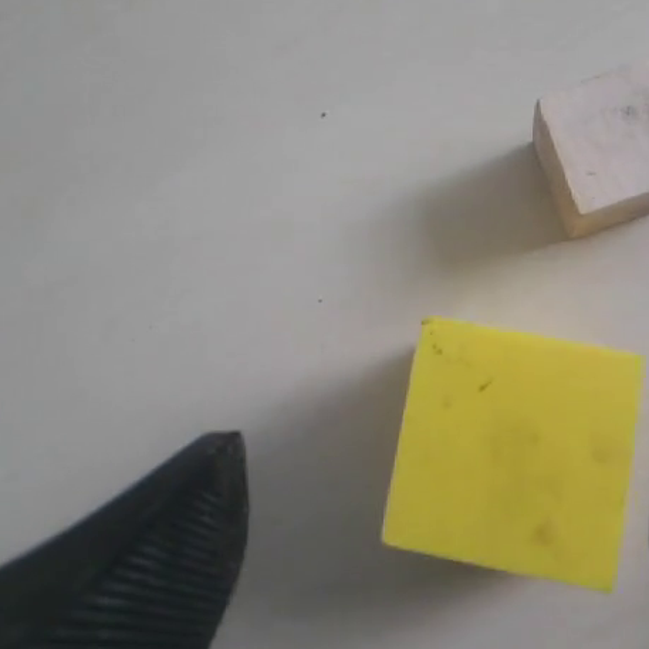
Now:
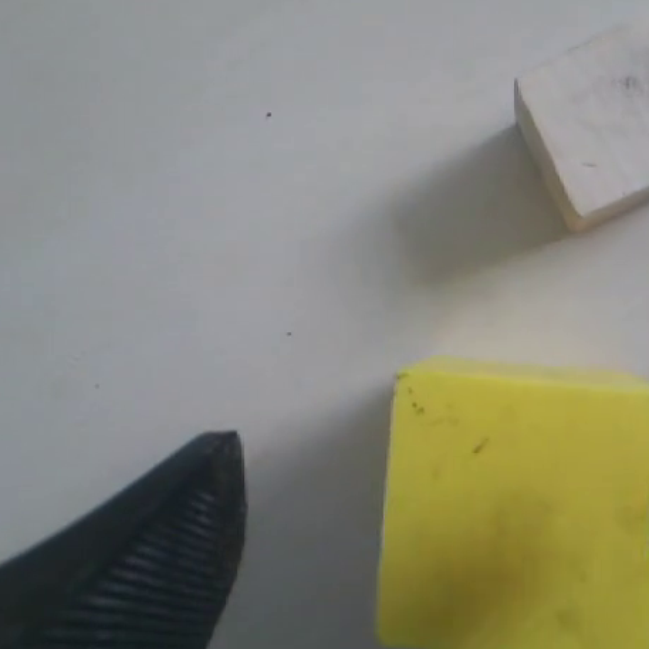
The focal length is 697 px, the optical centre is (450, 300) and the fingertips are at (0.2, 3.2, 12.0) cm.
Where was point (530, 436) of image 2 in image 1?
[527, 380]
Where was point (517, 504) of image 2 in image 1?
[512, 434]
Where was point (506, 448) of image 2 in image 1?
[507, 388]
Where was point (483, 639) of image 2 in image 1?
[472, 545]
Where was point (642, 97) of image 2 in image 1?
[639, 123]
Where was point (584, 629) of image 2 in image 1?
[558, 543]
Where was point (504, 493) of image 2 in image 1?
[502, 425]
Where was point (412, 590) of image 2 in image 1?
[418, 498]
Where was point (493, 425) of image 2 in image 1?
[498, 369]
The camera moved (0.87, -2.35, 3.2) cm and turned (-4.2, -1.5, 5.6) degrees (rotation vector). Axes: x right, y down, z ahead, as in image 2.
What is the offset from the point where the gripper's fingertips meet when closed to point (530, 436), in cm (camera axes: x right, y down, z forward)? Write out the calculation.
Same point in image 1: (527, 380)
Lens distortion: small
With the camera's turn undone = (527, 380) rotated by (4.2, 1.5, -5.6) degrees = (550, 320)
Shift in y = 320 - 436 = -116 px
Pixels from centre = 320 - 300 = 20 px
Depth = (focal length * move down - pixels from centre * move ahead) / shift = (697 * (-2.35) - 20 * 3.2) / (-116) = (-1637.95 - 64) / (-116) = -1701.95 / (-116) = 14.7 cm
Right of the camera = (x - centre x) * depth / focal length = (530 - 450) * 14.7 / 697 = 1.7 cm
Down from the camera = (y - centre y) * depth / focal length = (436 - 300) * 14.7 / 697 = 2.9 cm
Offset = (right, down, depth) - fingertips = (1.7, 2.9, 14.7) - (0.2, 3.2, 12.0) = (1.5, -0.3, 2.7) cm
Between the fingers? no
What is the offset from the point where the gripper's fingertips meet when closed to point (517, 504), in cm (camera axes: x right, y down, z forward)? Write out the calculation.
Same point in image 1: (512, 434)
Lens distortion: small
With the camera's turn undone = (512, 434) rotated by (4.2, 1.5, -5.6) degrees = (540, 375)
Shift in y = 375 - 504 = -129 px
Pixels from centre = 375 - 300 = 75 px
Depth = (focal length * move down - pixels from centre * move ahead) / shift = (697 * (-2.35) - 75 * 3.2) / (-129) = (-1637.95 - 240) / (-129) = -1877.95 / (-129) = 14.6 cm
Right of the camera = (x - centre x) * depth / focal length = (517 - 450) * 14.6 / 697 = 1.4 cm
Down from the camera = (y - centre y) * depth / focal length = (504 - 300) * 14.6 / 697 = 4.3 cm
Offset = (right, down, depth) - fingertips = (1.4, 4.3, 14.6) - (0.2, 3.2, 12.0) = (1.2, 1.1, 2.6) cm
Between the fingers? no
